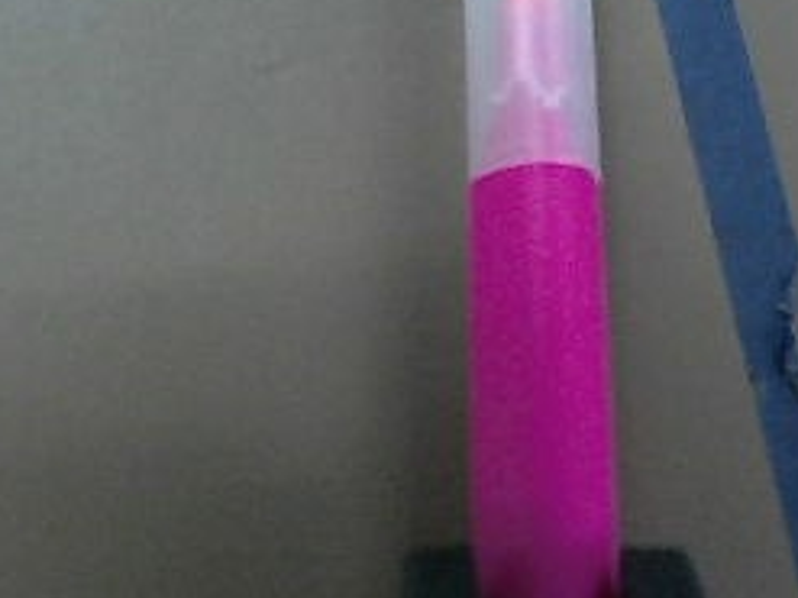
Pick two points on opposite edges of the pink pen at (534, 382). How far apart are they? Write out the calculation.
Real size ≈ 1.4 cm
Edges: (472, 386), (608, 379)
Apparent size = √((608 - 472)² + (386 - 379)²) = 136 px
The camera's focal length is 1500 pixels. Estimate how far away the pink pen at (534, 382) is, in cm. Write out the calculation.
Depth = focal length · real size / apparent size = 1500 · 1.4 / 136 = 15.4 cm
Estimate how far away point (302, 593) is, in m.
0.162
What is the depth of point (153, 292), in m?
0.173
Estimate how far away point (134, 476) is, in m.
0.166
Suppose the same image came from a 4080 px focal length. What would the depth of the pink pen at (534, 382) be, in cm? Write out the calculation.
Depth = focal length · real size / apparent size = 4080 · 1.4 / 136 = 42.0 cm
